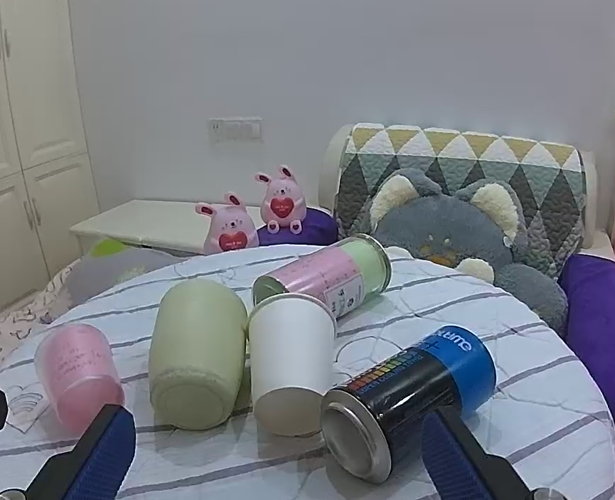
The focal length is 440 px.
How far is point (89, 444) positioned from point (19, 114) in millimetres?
2027

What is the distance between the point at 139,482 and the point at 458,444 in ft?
0.748

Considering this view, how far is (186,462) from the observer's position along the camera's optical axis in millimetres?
254

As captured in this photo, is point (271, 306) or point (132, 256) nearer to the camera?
point (271, 306)

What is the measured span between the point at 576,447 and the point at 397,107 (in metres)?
1.125

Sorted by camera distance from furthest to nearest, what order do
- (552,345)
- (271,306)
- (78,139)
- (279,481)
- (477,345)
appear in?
(78,139), (552,345), (271,306), (477,345), (279,481)

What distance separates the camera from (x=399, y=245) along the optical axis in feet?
3.157

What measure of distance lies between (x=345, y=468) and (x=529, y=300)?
0.665m

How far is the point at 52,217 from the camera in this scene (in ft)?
5.929

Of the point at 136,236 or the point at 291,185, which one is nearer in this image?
the point at 291,185

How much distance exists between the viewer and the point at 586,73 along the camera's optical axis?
0.917 m

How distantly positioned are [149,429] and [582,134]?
3.925ft

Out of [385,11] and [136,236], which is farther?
[136,236]

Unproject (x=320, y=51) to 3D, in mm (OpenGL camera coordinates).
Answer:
(47, 614, -1259)

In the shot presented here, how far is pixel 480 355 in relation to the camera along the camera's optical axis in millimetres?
263

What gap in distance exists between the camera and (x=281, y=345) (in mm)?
290

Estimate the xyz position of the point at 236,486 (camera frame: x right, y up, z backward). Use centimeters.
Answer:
(-4.2, -14.3, -23.6)

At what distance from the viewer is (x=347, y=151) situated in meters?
1.174

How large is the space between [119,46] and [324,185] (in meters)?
1.162

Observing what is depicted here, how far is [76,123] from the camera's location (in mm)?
1852

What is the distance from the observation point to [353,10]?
115.7cm

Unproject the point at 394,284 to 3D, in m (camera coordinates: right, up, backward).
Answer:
(0.096, -0.036, -0.475)

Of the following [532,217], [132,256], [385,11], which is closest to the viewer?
[532,217]
